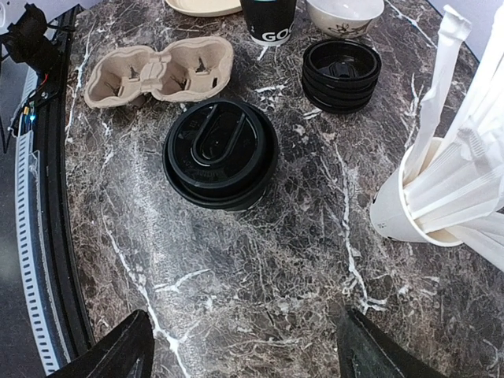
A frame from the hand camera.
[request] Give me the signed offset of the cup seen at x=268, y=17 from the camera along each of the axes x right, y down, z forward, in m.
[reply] (0.031, -0.217, 0.293)
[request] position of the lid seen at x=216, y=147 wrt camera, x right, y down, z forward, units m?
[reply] (-0.020, -0.030, 0.189)
